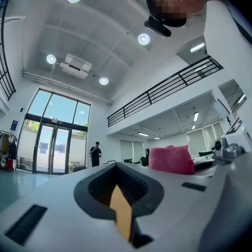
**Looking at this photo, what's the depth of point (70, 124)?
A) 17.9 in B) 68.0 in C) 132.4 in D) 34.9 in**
C)

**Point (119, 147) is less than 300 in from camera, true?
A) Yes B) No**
A)

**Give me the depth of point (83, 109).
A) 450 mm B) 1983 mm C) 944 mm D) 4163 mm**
D)

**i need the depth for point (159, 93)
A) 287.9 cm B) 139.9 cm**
A)

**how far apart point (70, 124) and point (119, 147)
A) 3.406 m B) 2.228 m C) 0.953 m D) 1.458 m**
A)

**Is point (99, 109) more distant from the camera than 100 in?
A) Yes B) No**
A)

